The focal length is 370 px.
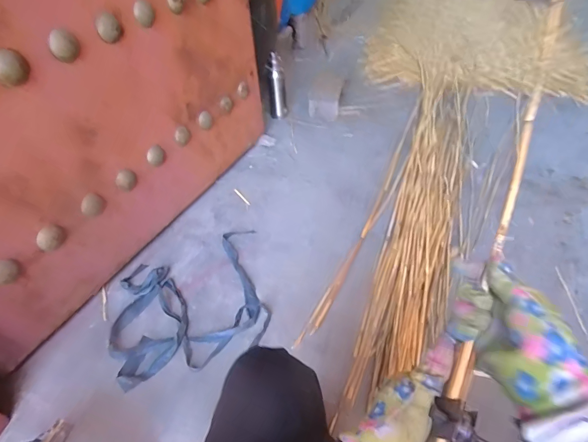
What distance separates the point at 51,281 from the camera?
0.91 meters

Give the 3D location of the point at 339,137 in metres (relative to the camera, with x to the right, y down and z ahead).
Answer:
(0.197, -0.358, 1.572)

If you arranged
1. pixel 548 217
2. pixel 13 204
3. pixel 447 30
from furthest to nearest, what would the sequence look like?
pixel 447 30 > pixel 548 217 > pixel 13 204

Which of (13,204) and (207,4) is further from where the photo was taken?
(207,4)

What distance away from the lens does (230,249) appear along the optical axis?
3.773 ft

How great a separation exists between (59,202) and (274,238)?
1.933 ft

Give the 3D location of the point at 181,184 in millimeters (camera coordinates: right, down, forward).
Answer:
(-364, -118, 1186)

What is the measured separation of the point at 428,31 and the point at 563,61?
2.503 feet

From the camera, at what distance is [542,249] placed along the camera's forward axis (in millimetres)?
1075

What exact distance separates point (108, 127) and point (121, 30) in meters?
0.23

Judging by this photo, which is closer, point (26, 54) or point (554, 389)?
point (554, 389)

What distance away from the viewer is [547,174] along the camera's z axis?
4.408ft

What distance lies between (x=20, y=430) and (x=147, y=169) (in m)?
0.68

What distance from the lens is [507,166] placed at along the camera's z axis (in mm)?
1339

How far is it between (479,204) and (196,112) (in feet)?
3.20

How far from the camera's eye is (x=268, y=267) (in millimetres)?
1091

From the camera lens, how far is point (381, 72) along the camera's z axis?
1.98 metres

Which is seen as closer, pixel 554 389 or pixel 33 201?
pixel 554 389

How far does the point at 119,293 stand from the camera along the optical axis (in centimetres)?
104.9

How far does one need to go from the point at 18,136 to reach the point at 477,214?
1.25 m

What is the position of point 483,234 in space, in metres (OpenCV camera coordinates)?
(0.589, 0.041, 1.137)

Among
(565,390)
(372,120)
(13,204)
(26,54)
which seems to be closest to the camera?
(565,390)

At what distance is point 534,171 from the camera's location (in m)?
1.33
